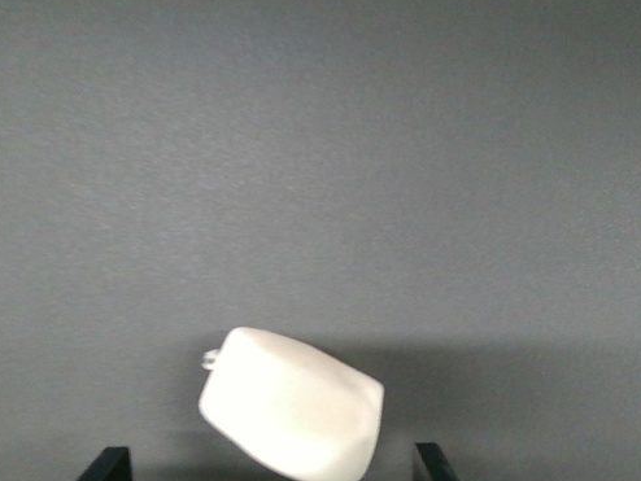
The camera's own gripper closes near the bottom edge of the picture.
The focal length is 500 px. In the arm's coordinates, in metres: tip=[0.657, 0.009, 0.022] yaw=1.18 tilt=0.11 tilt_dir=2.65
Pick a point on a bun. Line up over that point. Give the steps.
Bun: at (292, 407)
Spot straight below the gripper: (274, 479)
Offset right in the image ~ 0.006 m
Offset up in the image ~ 0.023 m
Image right, in the arm's axes = (cos(yaw), sin(yaw)) = (cos(1.18), sin(1.18)) = (0.381, 0.925)
Image up, in the arm's axes = (-sin(yaw), cos(yaw)) = (-0.925, 0.381)
Move = offset right * image right + offset up * image up = 0.006 * (0.381, 0.925) + 0.023 * (-0.925, 0.381) = (-0.019, 0.014) m
Target = tip + move = (0.657, 0.009) + (-0.019, 0.014) = (0.638, 0.023) m
Distance to move = sqrt((-0.019)**2 + 0.014**2) = 0.024 m
Lined up before moving (within 0.02 m)? 0.024 >= 0.02, so no
